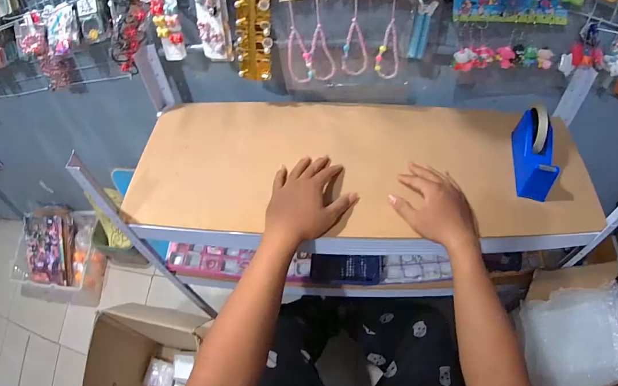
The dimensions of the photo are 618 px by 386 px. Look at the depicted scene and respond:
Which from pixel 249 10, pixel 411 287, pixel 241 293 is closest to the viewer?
pixel 241 293

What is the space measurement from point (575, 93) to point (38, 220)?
1.907 m

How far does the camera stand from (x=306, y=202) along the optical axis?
50.9 cm

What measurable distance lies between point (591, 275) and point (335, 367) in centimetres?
89.2

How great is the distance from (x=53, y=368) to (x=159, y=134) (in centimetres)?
116.8

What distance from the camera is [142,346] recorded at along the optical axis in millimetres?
858

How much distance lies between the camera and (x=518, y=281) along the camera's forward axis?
616 millimetres

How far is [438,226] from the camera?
0.480 meters

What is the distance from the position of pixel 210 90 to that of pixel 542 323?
887mm

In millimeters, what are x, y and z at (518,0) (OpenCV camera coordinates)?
(356, -326, 461)

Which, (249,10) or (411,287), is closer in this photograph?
(249,10)

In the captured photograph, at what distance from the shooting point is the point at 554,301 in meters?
0.608

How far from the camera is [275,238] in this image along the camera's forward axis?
0.475 m

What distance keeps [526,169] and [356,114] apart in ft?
1.092

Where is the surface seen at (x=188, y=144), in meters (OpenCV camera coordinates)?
(-0.230, -0.090, 0.646)

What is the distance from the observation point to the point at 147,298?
1.241 metres

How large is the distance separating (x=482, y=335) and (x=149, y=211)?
549 millimetres

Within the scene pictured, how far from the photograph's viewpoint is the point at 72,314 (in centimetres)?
119.5

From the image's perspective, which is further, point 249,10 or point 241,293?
point 249,10

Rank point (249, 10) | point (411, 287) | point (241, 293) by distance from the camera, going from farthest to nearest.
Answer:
1. point (411, 287)
2. point (249, 10)
3. point (241, 293)

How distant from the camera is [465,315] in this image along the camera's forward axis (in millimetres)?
428

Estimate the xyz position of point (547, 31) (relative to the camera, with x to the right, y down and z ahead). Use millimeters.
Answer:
(444, -297, 499)
